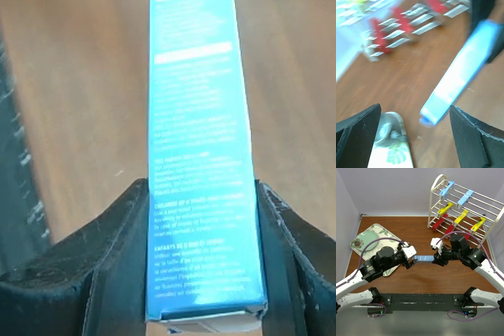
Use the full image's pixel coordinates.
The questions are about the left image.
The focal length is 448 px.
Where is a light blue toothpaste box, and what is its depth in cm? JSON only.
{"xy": [194, 59], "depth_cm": 15.3}
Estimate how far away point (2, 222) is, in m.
0.37
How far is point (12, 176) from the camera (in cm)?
37.8
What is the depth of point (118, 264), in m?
0.08
